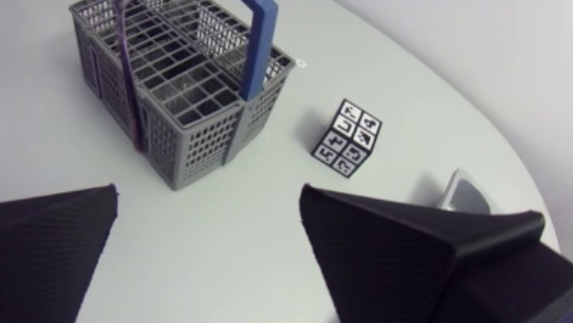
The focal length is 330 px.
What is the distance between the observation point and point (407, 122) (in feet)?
1.71

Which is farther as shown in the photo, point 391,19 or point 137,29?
point 391,19

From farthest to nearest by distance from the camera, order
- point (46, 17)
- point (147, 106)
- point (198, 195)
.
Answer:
point (46, 17) → point (198, 195) → point (147, 106)

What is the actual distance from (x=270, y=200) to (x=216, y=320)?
0.482ft

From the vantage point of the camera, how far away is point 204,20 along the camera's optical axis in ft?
1.04

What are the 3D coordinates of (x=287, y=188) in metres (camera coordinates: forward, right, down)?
(0.384, 0.002, 0.032)

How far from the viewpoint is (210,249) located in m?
0.32

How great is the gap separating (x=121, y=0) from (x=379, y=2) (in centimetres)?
63.5

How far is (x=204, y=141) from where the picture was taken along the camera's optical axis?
0.28 m

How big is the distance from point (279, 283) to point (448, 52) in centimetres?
58.1

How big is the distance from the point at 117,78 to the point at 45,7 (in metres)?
0.34

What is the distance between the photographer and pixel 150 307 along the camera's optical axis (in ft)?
0.88

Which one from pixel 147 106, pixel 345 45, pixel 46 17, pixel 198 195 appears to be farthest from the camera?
pixel 345 45

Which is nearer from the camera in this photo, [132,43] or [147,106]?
[147,106]

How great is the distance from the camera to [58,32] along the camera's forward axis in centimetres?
38.7

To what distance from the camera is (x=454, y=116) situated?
0.58 metres

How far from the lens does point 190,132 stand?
24.1 cm

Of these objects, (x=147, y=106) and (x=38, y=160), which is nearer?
(x=147, y=106)

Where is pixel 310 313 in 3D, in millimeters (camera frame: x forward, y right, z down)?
(316, 32, 159)

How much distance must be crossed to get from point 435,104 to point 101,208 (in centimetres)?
61.7

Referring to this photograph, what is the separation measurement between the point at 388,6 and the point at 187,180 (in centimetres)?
56.7

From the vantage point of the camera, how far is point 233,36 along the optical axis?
1.036 feet

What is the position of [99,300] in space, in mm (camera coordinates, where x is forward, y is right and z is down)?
(251, -164, 139)
